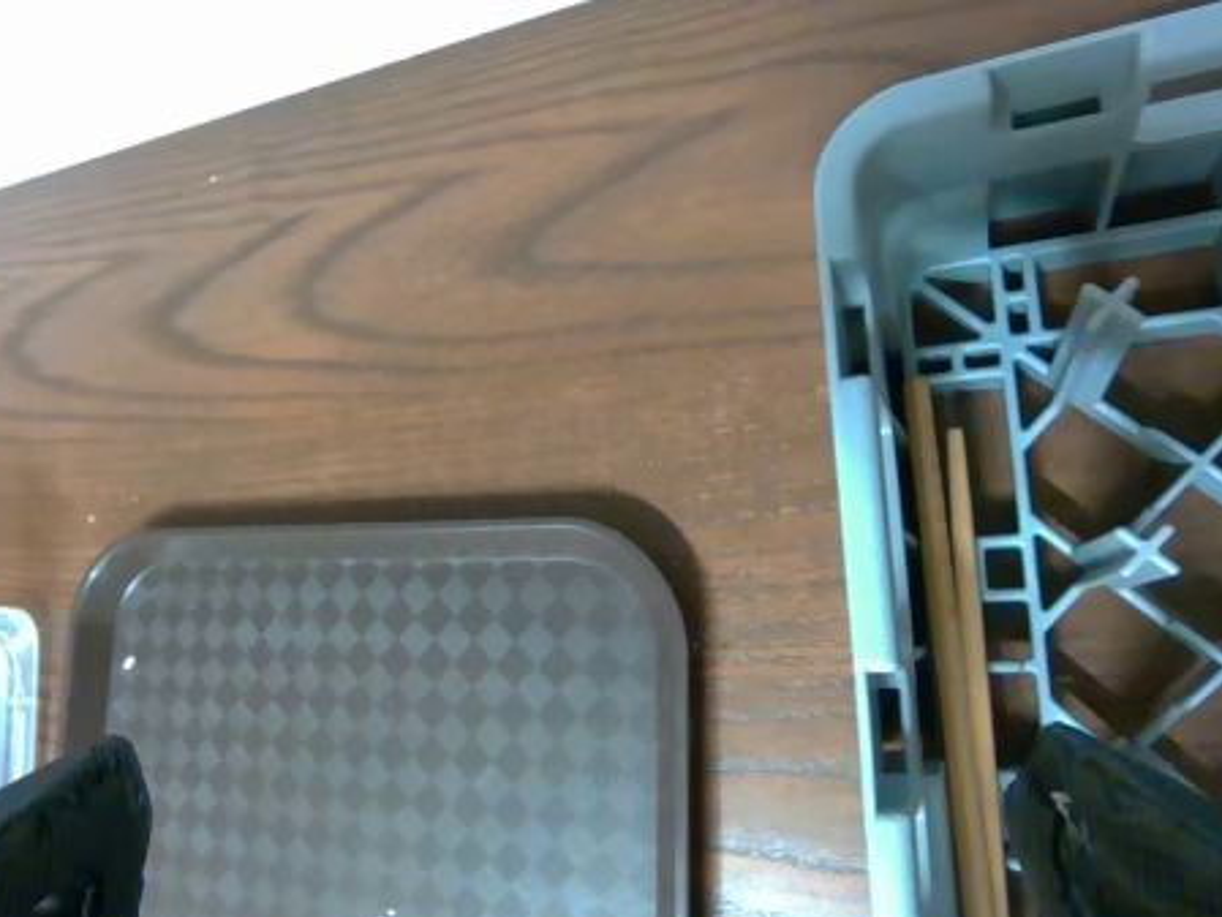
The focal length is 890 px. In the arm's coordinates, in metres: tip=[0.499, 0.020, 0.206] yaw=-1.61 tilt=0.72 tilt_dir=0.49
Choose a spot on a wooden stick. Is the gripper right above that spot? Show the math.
Wooden stick: at (970, 602)
Going straight down, the gripper lands at: (837, 703)
Offset right in the picture: about 0.042 m
Offset up in the picture: about 0.031 m
Picture right, in the arm's axes = (cos(yaw), sin(yaw)) = (cos(-1.61), sin(-1.61)) = (-0.039, -0.999)
Picture up, in the arm's axes = (-sin(yaw), cos(yaw)) = (0.999, -0.039)
Move = offset right * picture right + offset up * picture up = 0.042 * (-0.039, -0.999) + 0.031 * (0.999, -0.039) = (0.029, -0.043) m
New position = tip + move = (0.499, 0.020) + (0.029, -0.043) = (0.528, -0.023) m
Distance to move = sqrt(0.029^2 + (-0.043)^2) = 0.052 m
Lined up (within 0.02 m)? 0.052 >= 0.02, so no
